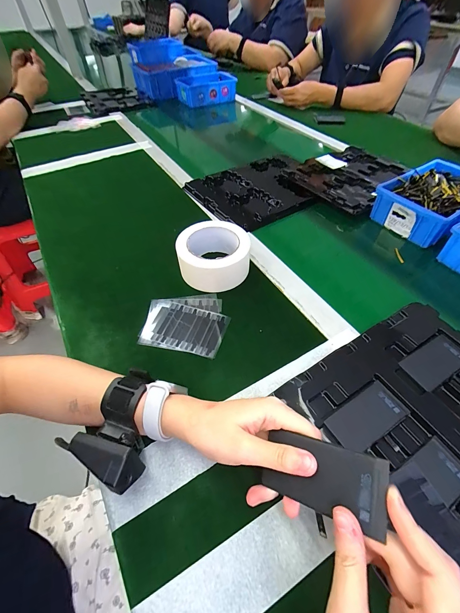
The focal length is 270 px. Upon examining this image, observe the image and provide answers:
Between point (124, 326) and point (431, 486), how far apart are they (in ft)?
1.267

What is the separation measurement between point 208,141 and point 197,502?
5.555 ft

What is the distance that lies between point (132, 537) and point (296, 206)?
0.574 metres

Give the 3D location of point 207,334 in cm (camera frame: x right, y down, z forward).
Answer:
(-3.1, 3.9, 37.2)

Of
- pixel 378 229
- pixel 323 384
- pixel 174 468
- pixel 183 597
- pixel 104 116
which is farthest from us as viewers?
pixel 104 116

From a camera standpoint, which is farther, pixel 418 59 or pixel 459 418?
pixel 418 59

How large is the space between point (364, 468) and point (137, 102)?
1282mm

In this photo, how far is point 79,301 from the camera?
42.5cm

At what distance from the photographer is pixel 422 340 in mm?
350

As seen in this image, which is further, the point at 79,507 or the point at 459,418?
the point at 79,507

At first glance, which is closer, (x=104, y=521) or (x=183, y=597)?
(x=183, y=597)

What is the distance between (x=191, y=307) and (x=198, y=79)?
40.85 inches

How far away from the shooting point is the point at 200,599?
0.211 metres

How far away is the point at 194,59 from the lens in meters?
1.107

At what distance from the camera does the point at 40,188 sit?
0.656 metres

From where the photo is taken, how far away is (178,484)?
262 millimetres

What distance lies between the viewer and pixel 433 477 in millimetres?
251

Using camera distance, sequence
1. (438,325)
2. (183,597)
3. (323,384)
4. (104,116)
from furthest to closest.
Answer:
(104,116) > (438,325) > (323,384) > (183,597)

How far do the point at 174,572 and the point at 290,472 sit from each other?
0.449 feet

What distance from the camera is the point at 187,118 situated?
0.972m

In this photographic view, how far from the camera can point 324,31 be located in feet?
3.992

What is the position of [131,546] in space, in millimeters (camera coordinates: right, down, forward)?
(-86, 210, 236)

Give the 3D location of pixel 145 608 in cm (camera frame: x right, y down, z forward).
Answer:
(-6.6, 23.6, 20.9)
